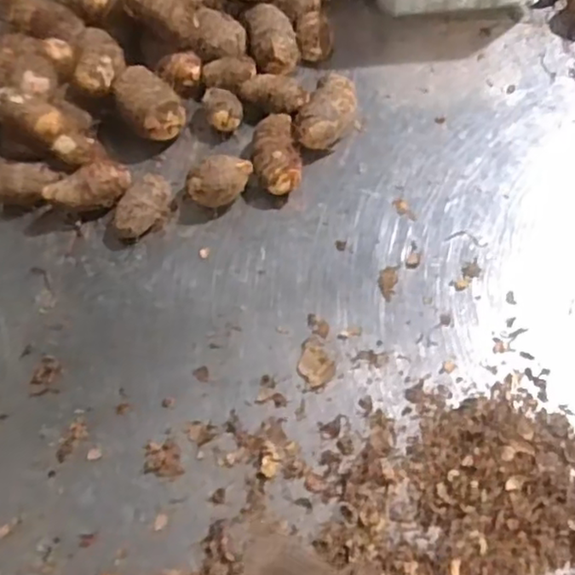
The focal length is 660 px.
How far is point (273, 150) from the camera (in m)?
0.62
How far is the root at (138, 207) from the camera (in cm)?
62.1
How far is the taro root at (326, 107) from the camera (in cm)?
64.9
